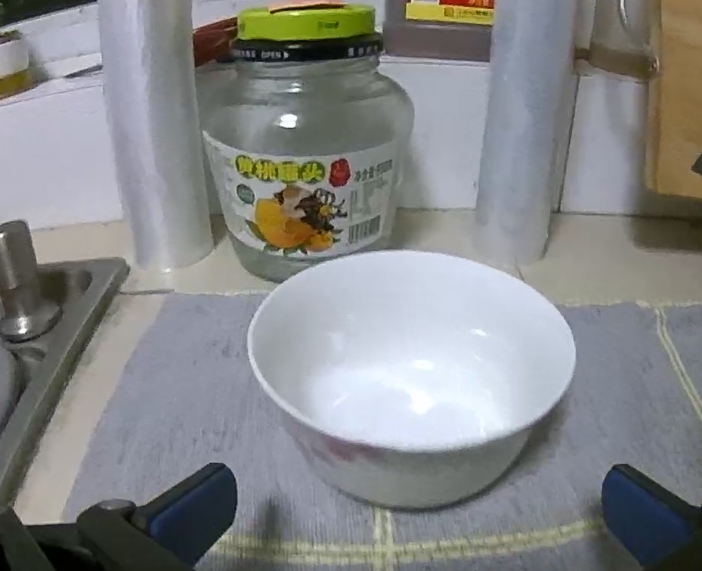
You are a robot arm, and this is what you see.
How far does the camera sit from pixel 477,128? In mm, please. Digits only.
Answer:
371
Depth-wise, how much farther is pixel 230,35 than pixel 286,332? In mm, please. Digits only.
Answer:
153
Which has the larger distance to the camera, pixel 189,265 or pixel 326,87?
Answer:
pixel 189,265
What's the z-distance of pixel 505,223 from the camera? In mm, please. Digits only.
Answer:
323
What's the camera depth reading for pixel 627,285? In mm, please. Digits only.
Answer:
312
